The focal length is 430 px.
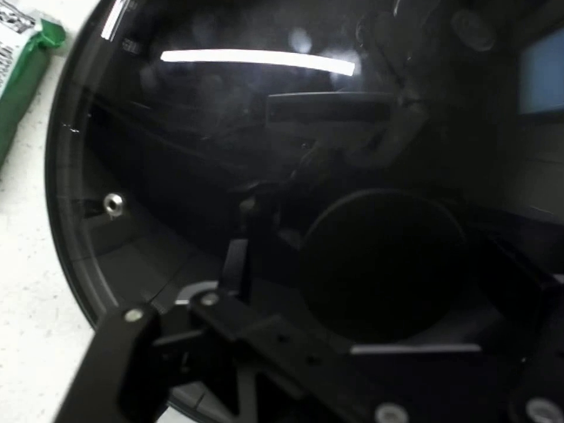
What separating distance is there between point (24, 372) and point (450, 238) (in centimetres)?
30.1

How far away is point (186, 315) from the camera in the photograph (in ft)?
0.37

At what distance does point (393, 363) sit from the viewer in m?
0.09

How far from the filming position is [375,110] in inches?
9.10

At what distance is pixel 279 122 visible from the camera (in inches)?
9.29

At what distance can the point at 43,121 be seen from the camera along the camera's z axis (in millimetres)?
247

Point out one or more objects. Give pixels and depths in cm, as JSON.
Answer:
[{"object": "knob", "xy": [383, 264], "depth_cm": 14.7}]

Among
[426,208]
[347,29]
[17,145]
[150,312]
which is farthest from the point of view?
[17,145]

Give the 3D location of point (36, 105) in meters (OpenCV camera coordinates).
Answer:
(-0.139, -0.060, 0.244)

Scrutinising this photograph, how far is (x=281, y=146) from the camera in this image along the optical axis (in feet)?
0.79

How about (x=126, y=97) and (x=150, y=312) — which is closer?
(x=150, y=312)

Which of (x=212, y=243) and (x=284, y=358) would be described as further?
(x=212, y=243)

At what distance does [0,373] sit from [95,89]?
224 millimetres

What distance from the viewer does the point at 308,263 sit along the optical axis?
14.8cm

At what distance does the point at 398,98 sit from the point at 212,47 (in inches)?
3.99

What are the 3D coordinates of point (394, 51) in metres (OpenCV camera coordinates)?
(0.059, -0.083, 0.222)

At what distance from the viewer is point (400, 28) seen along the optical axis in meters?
0.22
